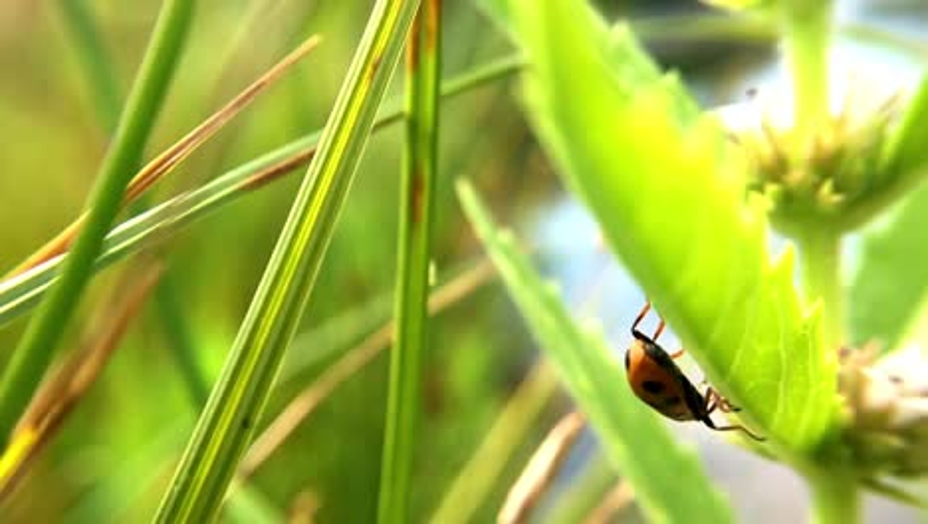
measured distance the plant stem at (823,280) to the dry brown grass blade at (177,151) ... 4.1 centimetres
